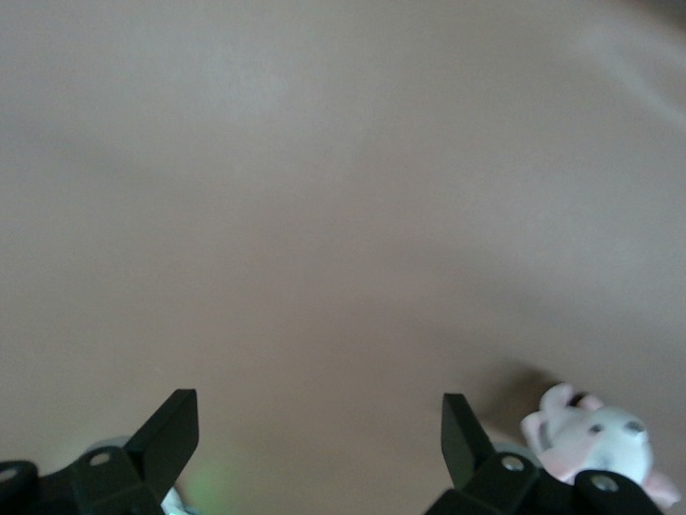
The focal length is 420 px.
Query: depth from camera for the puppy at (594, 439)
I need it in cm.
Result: 51.8 cm
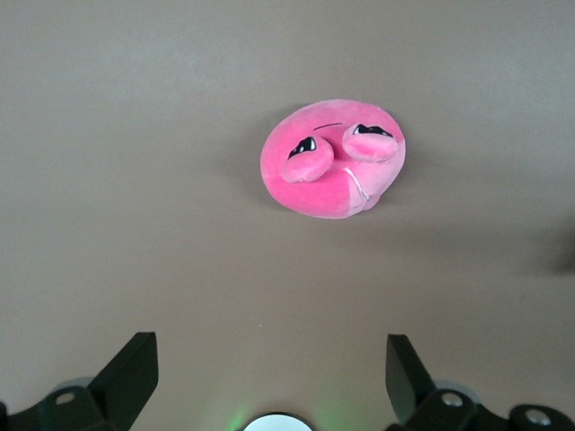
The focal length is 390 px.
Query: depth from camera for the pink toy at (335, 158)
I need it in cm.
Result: 43.0 cm
